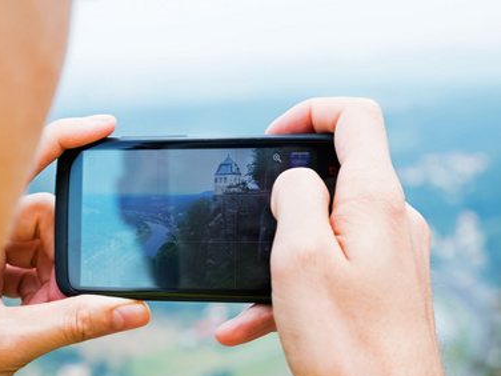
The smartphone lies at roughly 40 centimetres from the camera.
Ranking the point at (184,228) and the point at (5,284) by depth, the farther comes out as the point at (5,284).
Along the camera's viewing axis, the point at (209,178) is 40 centimetres out.
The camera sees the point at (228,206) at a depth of 39 centimetres.
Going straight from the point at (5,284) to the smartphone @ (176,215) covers 13 centimetres.
